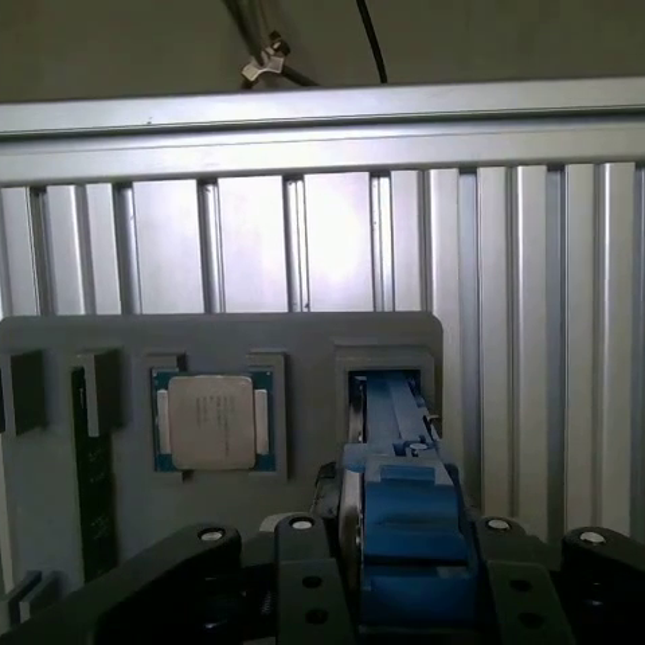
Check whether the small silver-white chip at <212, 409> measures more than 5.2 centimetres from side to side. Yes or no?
No
